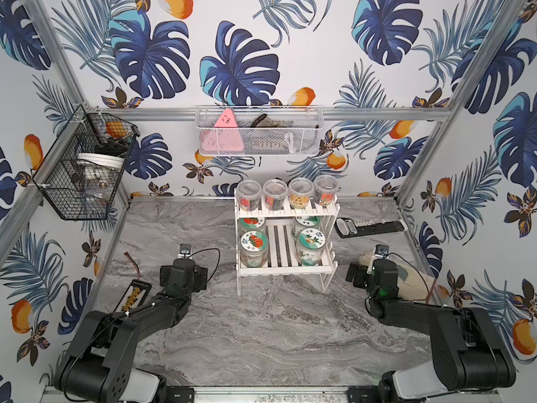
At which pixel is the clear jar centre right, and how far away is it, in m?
(326, 187), 0.798 m
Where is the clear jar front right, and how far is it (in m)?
(301, 190), 0.794 m
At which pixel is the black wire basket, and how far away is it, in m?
(89, 174), 0.926 m
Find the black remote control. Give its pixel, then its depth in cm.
(344, 227), 114.5 cm
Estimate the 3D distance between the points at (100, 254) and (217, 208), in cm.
48.0
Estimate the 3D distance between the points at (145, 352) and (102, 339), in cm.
39.5
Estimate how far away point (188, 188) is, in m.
1.255
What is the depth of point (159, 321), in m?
0.603
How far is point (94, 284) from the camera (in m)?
1.037
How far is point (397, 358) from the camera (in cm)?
83.6
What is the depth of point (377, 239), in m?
1.111
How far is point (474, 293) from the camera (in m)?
0.868
